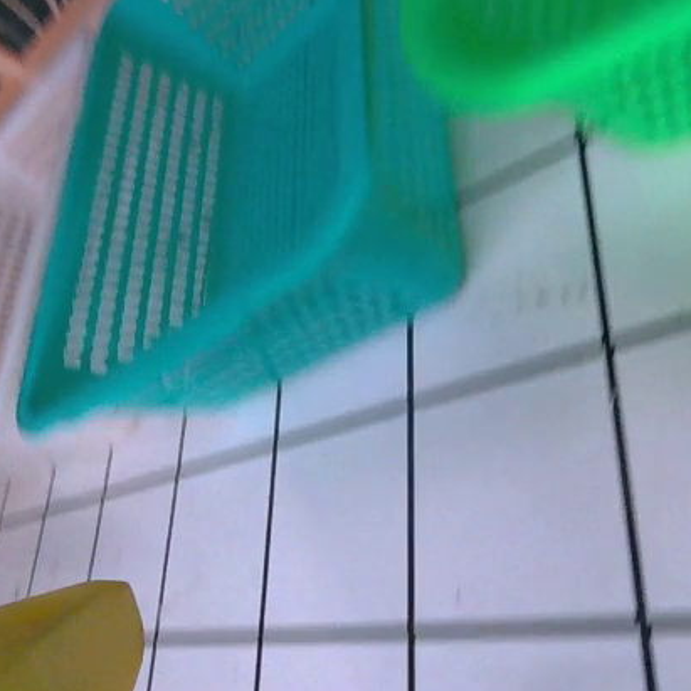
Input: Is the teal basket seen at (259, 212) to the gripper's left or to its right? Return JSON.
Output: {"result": "left"}
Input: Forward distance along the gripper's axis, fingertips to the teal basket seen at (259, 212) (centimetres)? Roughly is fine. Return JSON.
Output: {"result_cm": 38}
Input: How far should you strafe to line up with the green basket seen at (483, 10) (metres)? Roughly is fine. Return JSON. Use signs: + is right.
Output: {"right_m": 0.02}
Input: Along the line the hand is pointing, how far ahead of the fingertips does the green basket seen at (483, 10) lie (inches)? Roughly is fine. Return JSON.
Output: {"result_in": 8}
